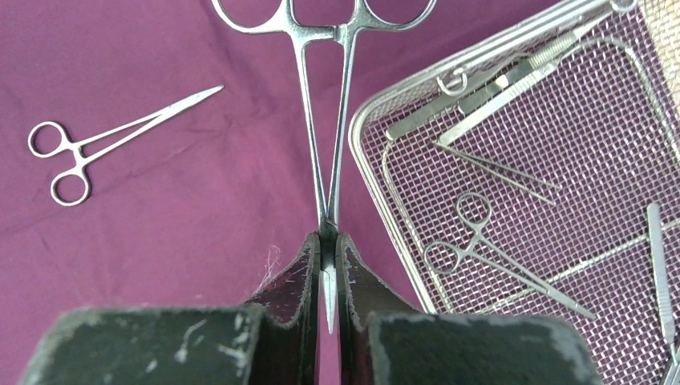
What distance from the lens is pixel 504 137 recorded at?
0.867 feet

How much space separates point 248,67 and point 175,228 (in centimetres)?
14.0

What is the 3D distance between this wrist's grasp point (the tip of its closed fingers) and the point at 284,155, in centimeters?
13.8

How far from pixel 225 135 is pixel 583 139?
28.0 centimetres

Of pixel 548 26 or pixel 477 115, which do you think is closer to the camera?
pixel 548 26

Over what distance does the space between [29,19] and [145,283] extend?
8.92 inches

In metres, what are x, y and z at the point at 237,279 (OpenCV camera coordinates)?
(-0.082, 0.068, 0.276)

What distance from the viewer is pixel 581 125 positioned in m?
0.263

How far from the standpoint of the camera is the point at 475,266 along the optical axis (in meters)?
0.268

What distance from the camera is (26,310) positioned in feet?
0.917

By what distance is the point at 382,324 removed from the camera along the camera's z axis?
0.033 metres

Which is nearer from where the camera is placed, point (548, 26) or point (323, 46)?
point (548, 26)

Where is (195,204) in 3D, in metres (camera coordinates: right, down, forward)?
(-0.115, 0.008, 0.274)

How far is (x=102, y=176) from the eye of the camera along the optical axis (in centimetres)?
27.5

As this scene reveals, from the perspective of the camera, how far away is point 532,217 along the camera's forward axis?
0.266 metres

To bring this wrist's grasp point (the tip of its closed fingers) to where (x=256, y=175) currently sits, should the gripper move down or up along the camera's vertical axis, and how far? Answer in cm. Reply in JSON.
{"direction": "up", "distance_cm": 3.6}

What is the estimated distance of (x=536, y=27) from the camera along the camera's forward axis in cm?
19.7

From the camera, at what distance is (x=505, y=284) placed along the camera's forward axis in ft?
0.882

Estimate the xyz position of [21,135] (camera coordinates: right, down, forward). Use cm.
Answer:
(-25.5, -4.8, 27.4)

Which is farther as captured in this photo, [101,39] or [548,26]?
[101,39]

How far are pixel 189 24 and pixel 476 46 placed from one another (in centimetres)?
21.3

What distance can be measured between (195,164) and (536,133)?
266 millimetres

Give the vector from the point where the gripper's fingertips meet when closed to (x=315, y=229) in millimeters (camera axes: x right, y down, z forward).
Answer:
(-15, 7, 123)

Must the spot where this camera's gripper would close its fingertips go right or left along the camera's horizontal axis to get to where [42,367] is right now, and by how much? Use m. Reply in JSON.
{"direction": "left", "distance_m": 0.022}

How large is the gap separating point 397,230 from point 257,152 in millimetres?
131
